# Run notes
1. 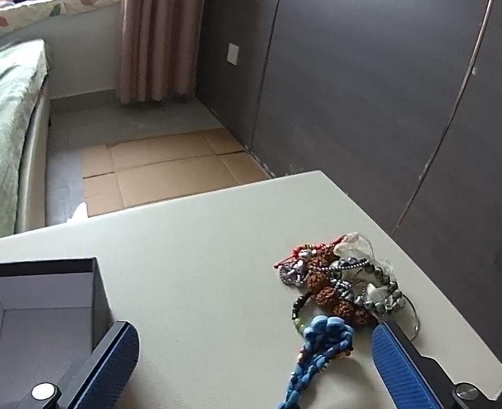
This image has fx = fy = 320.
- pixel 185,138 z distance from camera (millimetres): 1393
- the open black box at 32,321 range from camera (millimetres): 204
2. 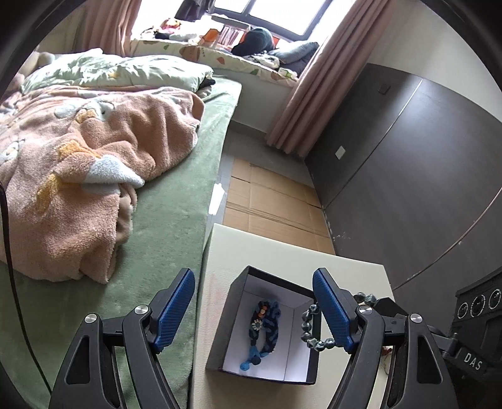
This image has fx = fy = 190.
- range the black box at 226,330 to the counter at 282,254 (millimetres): 175
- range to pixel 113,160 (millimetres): 191
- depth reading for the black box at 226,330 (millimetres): 161
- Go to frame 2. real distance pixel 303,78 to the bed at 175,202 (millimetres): 1411
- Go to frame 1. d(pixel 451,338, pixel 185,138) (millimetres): 1314
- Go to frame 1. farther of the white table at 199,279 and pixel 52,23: pixel 52,23
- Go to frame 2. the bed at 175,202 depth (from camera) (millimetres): 289
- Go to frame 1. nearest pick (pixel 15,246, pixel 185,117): pixel 15,246
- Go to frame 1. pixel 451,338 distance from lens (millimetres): 248
